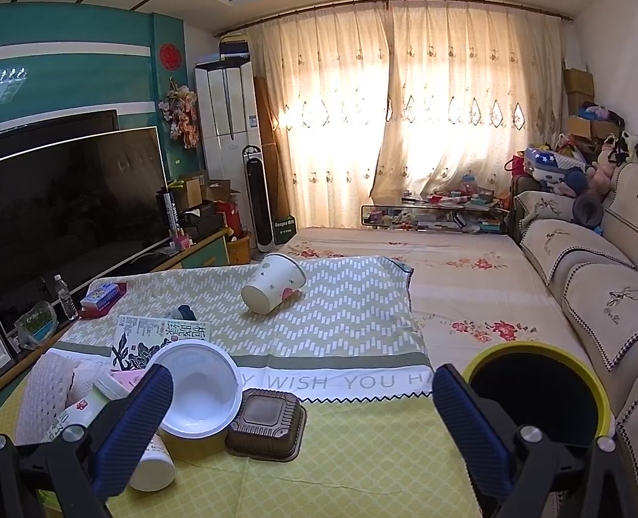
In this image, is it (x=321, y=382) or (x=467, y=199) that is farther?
(x=467, y=199)

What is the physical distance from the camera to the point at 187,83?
91.52 inches

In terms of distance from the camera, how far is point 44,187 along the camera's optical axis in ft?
3.778

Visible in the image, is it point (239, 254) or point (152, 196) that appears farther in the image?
point (239, 254)

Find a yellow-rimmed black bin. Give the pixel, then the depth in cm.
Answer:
[540,397], 37.6 cm

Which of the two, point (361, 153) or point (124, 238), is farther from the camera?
point (361, 153)

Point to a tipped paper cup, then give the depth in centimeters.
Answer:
[272, 284], 45.4 centimeters

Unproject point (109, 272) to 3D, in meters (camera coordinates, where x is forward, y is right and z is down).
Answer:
(1.588, -1.256, 0.062)

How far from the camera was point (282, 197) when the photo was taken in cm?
299.6

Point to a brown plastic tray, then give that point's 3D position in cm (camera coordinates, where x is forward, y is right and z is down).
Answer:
(267, 425), at (24.0, -4.3, 14.3)

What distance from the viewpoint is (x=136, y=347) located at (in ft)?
0.988

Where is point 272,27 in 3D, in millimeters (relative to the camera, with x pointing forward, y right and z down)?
(2469, -422, -2313)

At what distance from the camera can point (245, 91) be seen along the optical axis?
95.44 inches

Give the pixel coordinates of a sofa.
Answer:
[632,313]

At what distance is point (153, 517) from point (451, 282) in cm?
168.2

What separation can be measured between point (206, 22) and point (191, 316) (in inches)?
125.55

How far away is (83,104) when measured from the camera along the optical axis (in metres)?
1.456

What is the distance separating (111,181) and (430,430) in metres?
2.052

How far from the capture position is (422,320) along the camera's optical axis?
130.7 centimetres

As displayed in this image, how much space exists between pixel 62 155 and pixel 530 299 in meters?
2.620

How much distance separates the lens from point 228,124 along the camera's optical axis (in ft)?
8.121
